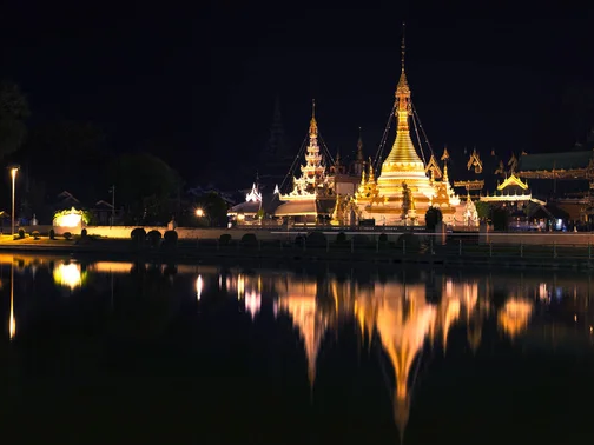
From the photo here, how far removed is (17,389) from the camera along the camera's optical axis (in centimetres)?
1275

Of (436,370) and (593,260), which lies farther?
(593,260)

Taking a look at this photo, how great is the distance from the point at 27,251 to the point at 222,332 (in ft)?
132

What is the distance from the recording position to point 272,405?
38.8 feet

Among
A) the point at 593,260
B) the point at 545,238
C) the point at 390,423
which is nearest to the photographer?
the point at 390,423

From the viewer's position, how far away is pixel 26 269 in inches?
1509

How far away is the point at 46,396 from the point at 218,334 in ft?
19.9

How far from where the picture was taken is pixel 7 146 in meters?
65.5

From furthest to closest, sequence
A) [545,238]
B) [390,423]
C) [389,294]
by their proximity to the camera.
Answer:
[545,238] → [389,294] → [390,423]

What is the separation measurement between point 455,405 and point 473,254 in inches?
1149

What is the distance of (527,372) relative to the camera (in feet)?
45.6

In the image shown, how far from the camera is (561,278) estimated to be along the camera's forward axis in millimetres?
32706

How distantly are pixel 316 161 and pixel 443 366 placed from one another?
205ft

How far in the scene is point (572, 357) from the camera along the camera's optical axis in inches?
603

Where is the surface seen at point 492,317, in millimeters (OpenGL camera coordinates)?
(4786, -2328, -20599)

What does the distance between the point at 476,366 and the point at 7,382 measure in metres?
7.67

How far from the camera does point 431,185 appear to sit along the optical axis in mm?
62443

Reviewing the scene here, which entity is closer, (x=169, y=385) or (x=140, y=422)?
(x=140, y=422)

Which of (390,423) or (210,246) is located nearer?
(390,423)

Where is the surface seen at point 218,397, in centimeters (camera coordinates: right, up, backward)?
(-113, -253, -1226)

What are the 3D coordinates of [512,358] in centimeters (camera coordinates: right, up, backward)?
(388, -245, -1513)

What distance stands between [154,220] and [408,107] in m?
23.1

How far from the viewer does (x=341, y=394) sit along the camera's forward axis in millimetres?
12448
